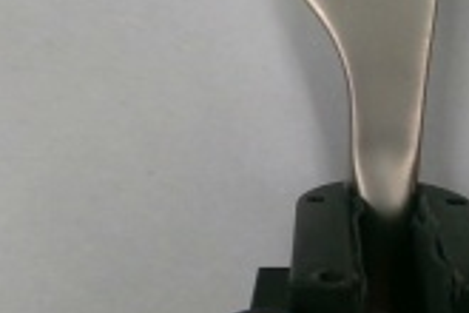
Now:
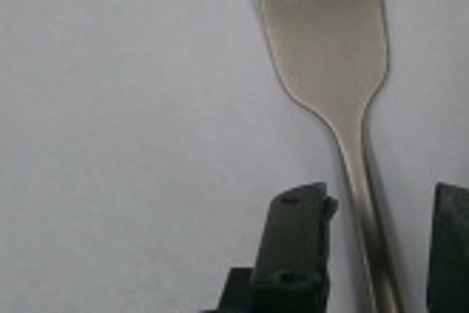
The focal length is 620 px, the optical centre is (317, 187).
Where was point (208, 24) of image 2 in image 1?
[142, 99]
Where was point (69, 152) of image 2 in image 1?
[5, 244]
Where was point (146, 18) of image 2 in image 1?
[73, 96]
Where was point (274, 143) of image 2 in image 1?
[224, 226]
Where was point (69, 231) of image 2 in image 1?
out of view
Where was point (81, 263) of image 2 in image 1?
out of view
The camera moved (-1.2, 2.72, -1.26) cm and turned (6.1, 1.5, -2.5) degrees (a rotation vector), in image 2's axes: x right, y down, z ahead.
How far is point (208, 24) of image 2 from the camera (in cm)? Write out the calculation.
Same point in image 1: (142, 99)
Lens distortion: small
Corrected for the turn = (142, 99) rotated by (-6.1, -1.5, 2.5) degrees = (129, 157)
Shift in y = 157 - 24 = 133 px
Pixels from centre = 157 - 187 = -30 px
Depth = (focal length · move down - pixels from centre · move ahead) / shift = (620 · 2.72 - (-30) · (-1.26)) / 133 = (1686.4 - 37.8) / 133 = 1648.6 / 133 = 12.4 cm
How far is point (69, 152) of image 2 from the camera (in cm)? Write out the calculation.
Same point in image 1: (5, 244)
Lens distortion: small
Corrected for the turn = (5, 244) rotated by (-6.1, -1.5, 2.5) degrees = (-24, 298)
Shift in y = 298 - 152 = 146 px
Pixels from centre = 298 - 187 = 111 px
Depth = (focal length · move down - pixels from centre · move ahead) / shift = (620 · 2.72 - 111 · (-1.26)) / 146 = (1686.4 - (-139.86)) / 146 = 1826.26 / 146 = 12.5 cm
